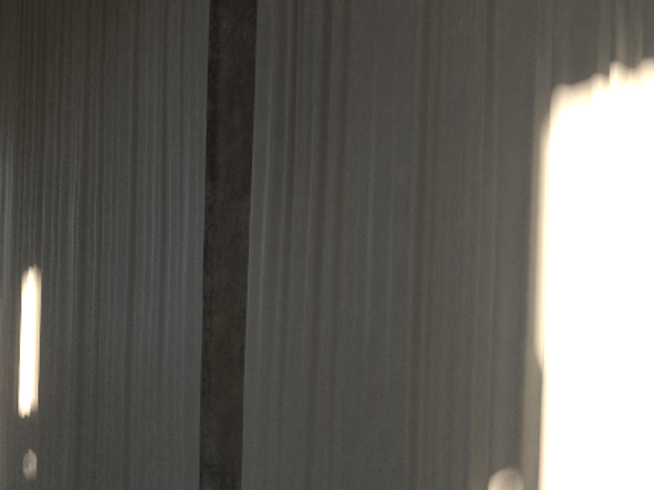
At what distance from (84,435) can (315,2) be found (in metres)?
6.16

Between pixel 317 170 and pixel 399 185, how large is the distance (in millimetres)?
1235

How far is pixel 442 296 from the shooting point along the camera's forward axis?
37.7ft

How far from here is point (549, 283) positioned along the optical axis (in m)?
10.5

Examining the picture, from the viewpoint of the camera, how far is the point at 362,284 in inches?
489

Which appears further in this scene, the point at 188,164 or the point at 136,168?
the point at 136,168

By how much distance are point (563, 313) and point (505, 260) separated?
767 mm

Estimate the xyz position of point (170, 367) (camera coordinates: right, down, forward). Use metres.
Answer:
(-1.73, 1.33, 15.01)

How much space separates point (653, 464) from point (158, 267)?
7.49 m

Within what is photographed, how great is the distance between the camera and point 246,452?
13.6 meters

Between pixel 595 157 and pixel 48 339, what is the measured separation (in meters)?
9.45

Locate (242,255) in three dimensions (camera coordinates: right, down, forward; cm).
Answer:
(-89, 11, 1441)

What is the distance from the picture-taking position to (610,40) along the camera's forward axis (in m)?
10.4

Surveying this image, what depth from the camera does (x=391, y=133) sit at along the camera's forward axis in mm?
12382

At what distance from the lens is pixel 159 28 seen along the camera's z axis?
16.1 metres

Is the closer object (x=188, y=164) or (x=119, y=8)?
(x=188, y=164)

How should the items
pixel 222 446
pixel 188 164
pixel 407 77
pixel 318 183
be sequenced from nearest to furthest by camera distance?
pixel 407 77 → pixel 318 183 → pixel 222 446 → pixel 188 164

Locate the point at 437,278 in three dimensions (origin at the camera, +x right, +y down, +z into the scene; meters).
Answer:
(0.92, 0.30, 11.64)

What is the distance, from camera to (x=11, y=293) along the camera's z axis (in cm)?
1879

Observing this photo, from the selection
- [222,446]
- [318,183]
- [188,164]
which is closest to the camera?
[318,183]

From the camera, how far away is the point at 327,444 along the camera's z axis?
1244 cm

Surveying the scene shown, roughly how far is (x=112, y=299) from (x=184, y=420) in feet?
7.87

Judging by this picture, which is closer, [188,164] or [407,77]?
[407,77]
